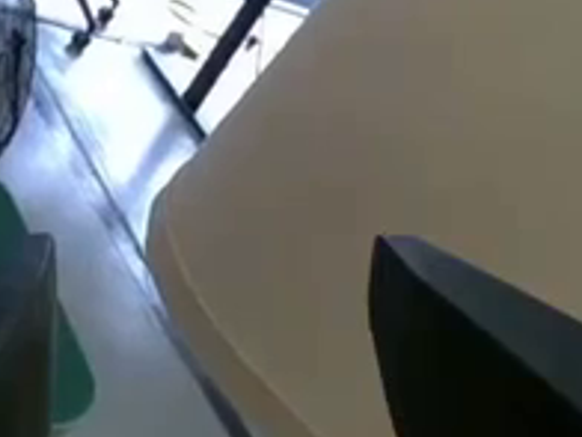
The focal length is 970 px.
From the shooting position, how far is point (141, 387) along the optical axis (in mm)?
2422

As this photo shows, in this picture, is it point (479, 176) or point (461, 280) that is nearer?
point (461, 280)

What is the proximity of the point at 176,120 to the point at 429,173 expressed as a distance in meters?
3.417

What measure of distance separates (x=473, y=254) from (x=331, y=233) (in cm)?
4.7

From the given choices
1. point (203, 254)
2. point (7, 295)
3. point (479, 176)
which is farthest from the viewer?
point (203, 254)

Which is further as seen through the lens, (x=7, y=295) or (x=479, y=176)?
(x=479, y=176)

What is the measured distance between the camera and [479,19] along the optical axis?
0.318 metres

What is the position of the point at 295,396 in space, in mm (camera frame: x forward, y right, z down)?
(327, 0, 57)

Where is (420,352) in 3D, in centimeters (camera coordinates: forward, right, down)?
(9.6, 1.2, 1.2)

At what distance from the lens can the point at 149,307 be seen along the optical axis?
268.1 cm

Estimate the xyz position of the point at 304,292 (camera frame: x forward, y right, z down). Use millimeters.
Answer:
(333, 3, 24)

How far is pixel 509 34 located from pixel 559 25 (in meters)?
0.016

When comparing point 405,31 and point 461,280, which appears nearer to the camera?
point 461,280

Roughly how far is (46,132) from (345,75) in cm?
284.0

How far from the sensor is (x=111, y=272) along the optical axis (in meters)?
2.713

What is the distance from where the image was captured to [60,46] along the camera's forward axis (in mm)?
3593

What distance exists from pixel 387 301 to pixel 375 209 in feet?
0.741

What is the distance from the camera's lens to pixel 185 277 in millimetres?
358

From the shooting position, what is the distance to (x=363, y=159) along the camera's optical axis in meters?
0.334

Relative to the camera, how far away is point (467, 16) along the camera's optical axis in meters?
0.321

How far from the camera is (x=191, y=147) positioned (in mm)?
3573

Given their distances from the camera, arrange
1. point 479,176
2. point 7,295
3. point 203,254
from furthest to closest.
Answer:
1. point 203,254
2. point 479,176
3. point 7,295
